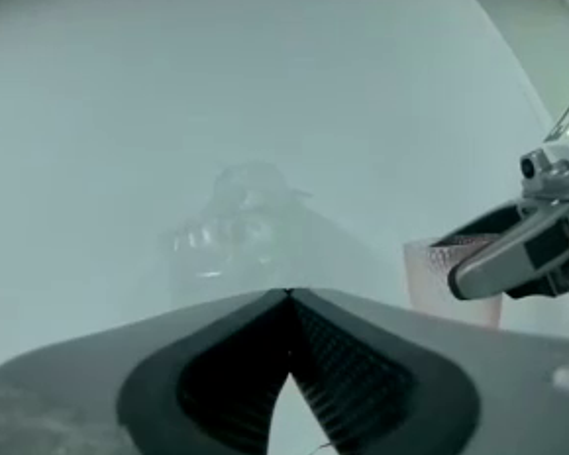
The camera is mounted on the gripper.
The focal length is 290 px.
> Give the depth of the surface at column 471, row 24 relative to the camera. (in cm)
approximately 95.5cm
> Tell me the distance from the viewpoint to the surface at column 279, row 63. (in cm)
approximately 86.5cm
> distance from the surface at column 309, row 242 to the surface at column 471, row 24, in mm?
approximately 1163mm
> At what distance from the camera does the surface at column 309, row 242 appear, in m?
approximately 0.831m
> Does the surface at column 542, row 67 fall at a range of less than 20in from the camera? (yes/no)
no
